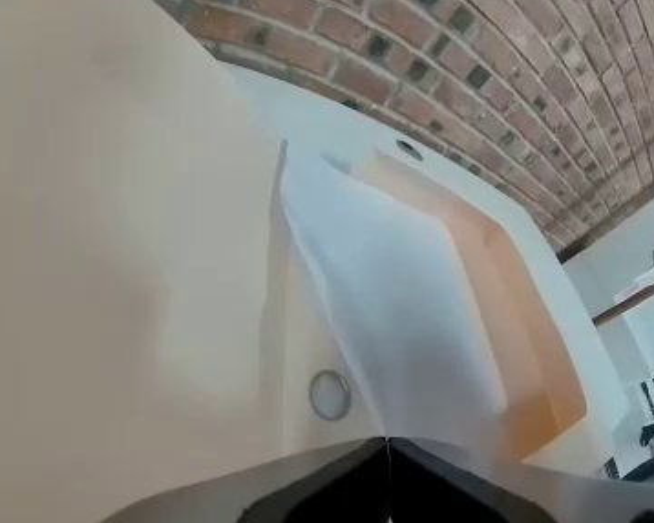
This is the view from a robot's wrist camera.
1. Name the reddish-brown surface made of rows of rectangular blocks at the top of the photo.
brick wall
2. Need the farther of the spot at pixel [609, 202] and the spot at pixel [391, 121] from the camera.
the spot at pixel [609, 202]
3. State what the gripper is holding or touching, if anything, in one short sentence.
The gripper is holding the edge of a thin, smooth white sheet.
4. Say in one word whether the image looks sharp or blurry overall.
Blurry
